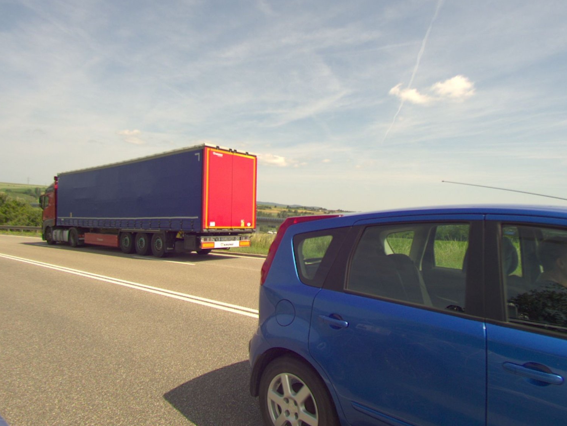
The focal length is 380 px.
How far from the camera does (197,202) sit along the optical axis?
13090 mm

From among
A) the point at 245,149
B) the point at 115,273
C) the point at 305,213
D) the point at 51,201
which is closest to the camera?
the point at 305,213

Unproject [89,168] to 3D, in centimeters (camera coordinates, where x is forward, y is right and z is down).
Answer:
(1891, -975, -215)

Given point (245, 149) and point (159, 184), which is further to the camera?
point (159, 184)

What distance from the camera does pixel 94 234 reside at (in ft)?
61.0

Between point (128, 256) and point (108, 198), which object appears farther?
point (108, 198)

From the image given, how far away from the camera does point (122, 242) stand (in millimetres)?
16553

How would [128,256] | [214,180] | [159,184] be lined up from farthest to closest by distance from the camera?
[128,256] → [159,184] → [214,180]

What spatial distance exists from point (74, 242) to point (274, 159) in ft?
43.5

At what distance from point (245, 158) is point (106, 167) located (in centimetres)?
952

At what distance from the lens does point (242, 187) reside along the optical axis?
11.7 metres

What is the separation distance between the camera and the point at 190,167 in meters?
13.3

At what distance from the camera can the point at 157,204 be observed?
1472 centimetres

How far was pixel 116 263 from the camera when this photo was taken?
13071 millimetres

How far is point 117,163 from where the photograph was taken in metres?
17.1

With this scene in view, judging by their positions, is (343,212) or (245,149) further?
(245,149)

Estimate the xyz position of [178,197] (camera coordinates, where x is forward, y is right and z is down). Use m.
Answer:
(13.81, -3.84, -0.55)

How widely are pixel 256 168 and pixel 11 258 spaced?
1090cm

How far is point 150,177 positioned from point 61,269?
5003 millimetres

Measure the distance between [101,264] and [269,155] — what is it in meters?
6.79

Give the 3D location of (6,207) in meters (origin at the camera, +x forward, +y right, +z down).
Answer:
(48.21, -35.46, -0.65)

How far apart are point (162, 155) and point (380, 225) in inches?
526

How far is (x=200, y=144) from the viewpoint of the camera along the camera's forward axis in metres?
13.0
